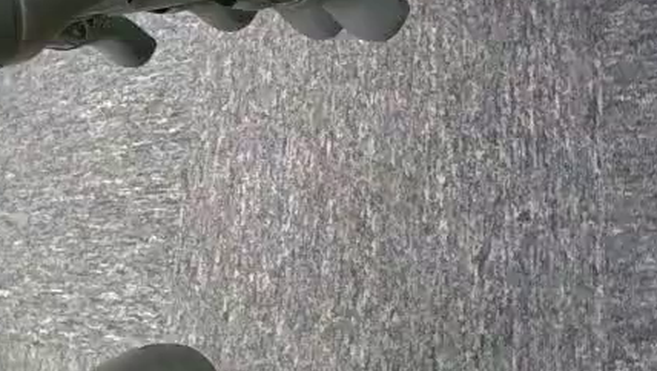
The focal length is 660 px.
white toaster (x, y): not in the image
carpet in view: yes
